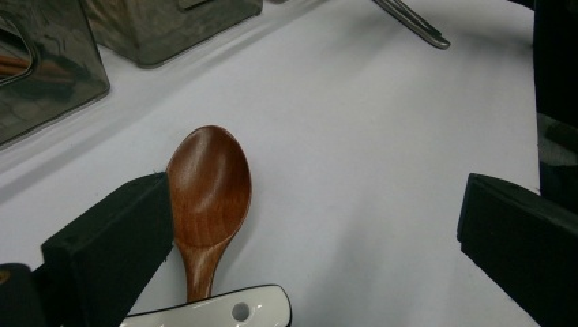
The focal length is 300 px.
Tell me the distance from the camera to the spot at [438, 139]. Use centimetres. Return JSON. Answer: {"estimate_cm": 21}
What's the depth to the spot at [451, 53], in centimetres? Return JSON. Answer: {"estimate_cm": 31}
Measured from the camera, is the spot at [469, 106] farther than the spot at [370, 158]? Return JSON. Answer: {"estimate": true}
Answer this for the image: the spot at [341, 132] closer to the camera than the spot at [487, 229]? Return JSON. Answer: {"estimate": false}
